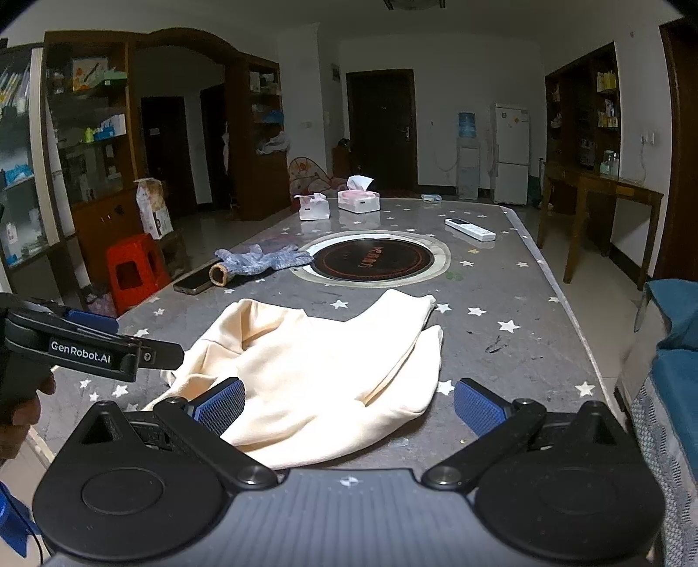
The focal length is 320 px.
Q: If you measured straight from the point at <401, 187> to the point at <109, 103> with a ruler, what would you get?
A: Looks like 4.15m.
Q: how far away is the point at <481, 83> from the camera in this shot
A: I'd estimate 3.67m.
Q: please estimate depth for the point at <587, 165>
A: About 3.08m.
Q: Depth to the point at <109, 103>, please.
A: The camera is 1.71m from the point at <109, 103>.
